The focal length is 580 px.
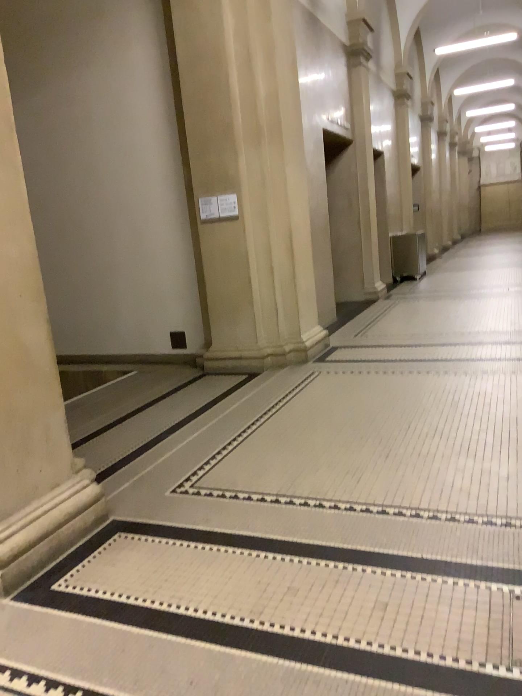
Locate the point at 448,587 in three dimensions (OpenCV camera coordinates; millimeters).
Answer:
(727, 951, 2230)

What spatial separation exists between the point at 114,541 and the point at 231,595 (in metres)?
0.83

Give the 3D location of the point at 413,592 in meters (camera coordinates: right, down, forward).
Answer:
(0.59, 0.97, 2.22)

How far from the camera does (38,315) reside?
110 inches

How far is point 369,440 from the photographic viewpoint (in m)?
3.77

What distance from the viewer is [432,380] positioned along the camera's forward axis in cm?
495

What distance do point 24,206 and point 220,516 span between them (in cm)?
180

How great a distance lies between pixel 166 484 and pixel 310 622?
5.01ft

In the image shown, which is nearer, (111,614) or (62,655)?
(62,655)

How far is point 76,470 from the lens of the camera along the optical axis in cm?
305

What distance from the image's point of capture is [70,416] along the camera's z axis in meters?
4.86

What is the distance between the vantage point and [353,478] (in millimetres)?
3236

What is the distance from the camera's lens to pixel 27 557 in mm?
2568

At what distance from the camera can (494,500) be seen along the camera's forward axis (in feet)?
9.25

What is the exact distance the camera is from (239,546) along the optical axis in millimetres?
2682

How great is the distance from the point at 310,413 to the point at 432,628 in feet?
8.02

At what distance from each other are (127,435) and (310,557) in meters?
2.20

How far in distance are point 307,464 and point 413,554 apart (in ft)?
3.55

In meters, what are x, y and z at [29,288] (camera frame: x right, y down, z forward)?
(-1.09, -0.25, 2.73)
